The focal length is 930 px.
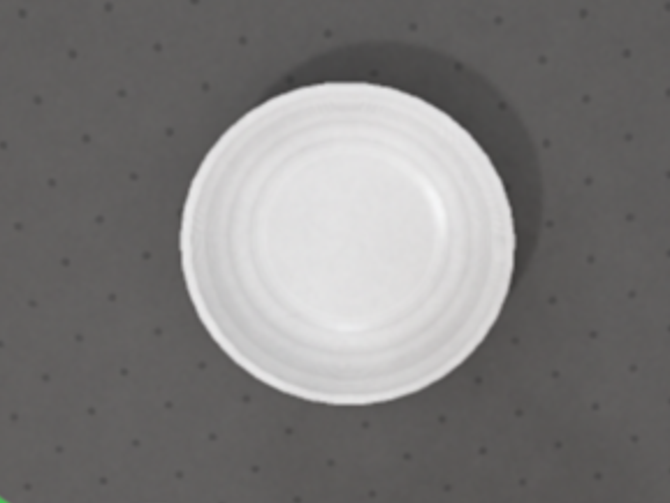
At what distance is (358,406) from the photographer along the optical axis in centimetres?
38.3

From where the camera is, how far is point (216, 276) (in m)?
0.355

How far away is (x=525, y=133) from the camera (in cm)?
34.9

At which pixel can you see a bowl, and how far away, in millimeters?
(346, 244), 361 millimeters

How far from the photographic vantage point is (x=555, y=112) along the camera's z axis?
1.135 feet

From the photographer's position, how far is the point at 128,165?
0.362 metres

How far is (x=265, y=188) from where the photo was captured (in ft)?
1.165

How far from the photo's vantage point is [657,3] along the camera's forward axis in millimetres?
333

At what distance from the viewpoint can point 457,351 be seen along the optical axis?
13.75 inches
